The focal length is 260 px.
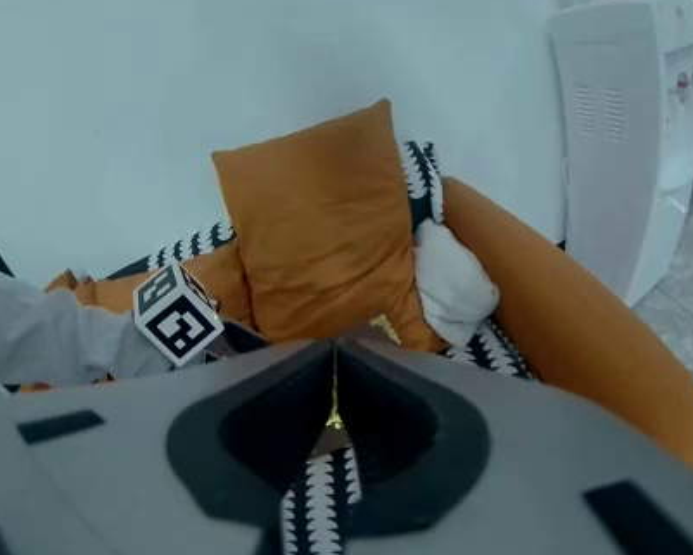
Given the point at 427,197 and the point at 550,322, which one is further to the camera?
the point at 427,197

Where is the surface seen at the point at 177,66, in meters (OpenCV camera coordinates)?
(-0.381, -0.446, 0.384)

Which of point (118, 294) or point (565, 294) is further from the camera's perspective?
point (118, 294)

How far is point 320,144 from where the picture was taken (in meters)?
0.44

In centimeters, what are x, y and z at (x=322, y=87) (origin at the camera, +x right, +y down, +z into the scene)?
(-4.9, -39.8, 45.2)

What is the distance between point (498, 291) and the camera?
39.5cm

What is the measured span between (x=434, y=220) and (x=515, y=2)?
579mm

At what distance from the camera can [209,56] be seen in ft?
1.25

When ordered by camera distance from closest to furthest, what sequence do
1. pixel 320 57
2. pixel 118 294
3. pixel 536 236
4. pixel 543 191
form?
1. pixel 536 236
2. pixel 320 57
3. pixel 118 294
4. pixel 543 191

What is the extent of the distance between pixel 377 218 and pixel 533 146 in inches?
20.71

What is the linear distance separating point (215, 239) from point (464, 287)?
554mm

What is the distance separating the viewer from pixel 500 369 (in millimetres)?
394

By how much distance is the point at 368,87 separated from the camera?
0.46 meters

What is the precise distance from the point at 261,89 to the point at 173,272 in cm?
43.9

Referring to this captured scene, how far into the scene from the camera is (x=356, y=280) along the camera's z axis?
1.504 ft

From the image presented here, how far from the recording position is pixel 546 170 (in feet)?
2.00

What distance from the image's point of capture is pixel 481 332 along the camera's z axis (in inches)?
18.04

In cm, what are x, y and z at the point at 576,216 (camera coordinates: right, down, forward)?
(72.6, -14.7, 66.0)

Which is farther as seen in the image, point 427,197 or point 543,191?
point 543,191

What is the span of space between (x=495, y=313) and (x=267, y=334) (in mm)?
420

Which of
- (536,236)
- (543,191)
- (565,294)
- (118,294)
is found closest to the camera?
(565,294)

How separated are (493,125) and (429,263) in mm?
407

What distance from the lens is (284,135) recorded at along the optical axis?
461 millimetres
